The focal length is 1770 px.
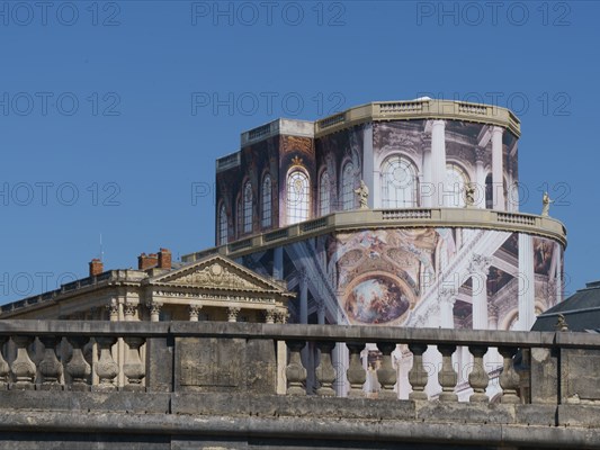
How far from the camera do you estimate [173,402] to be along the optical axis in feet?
42.7

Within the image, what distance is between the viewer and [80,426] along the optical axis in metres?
12.9

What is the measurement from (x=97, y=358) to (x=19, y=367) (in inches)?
35.2

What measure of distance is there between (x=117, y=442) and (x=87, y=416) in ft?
0.96

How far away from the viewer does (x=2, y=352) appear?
538 inches

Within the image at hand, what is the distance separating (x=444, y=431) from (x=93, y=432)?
2577mm

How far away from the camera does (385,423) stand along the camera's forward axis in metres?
13.1

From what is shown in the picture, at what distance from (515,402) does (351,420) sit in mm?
1314

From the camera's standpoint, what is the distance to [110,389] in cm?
1310

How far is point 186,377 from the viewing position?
43.3 ft

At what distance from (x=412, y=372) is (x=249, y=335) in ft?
4.18

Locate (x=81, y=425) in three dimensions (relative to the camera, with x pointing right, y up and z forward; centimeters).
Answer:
(-159, -146, 1286)

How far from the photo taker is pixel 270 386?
1330 cm

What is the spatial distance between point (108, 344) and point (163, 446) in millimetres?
1064

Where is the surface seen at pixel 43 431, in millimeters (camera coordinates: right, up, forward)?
(-1879, -1513, 12939)

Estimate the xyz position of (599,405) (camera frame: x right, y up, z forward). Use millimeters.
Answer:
(2298, -1387, 13560)

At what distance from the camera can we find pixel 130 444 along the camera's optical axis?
12.9m

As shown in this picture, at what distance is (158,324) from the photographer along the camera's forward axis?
1322cm
